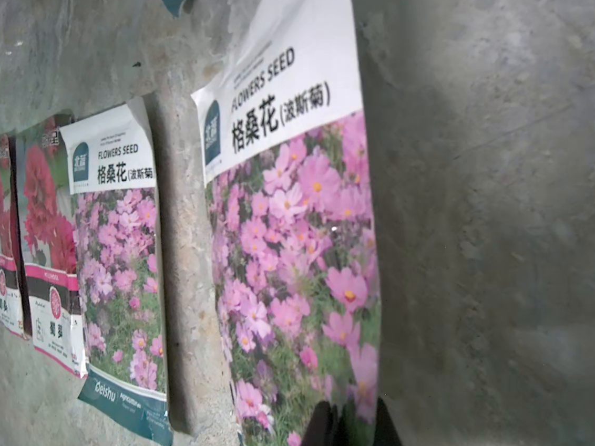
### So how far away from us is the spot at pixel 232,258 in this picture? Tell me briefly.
Measured from the camera, the spot at pixel 232,258 is 13 centimetres away.

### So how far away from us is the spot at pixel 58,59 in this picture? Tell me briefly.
Measured from the camera, the spot at pixel 58,59 is 27 centimetres away.

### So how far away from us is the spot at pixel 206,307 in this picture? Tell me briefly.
Measured from the camera, the spot at pixel 206,307 is 18 centimetres away.

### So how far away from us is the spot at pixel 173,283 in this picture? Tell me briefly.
Measured from the camera, the spot at pixel 173,283 is 20 centimetres away.

